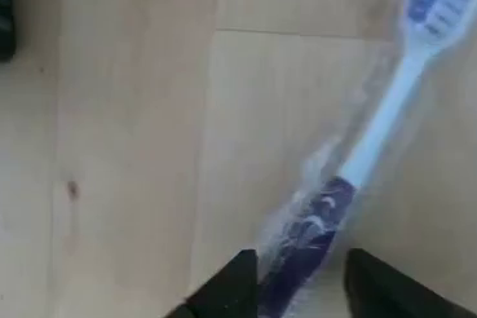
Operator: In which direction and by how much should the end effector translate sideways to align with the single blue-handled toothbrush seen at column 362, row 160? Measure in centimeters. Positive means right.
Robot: 1.1
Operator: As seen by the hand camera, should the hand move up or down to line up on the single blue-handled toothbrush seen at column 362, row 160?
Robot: up
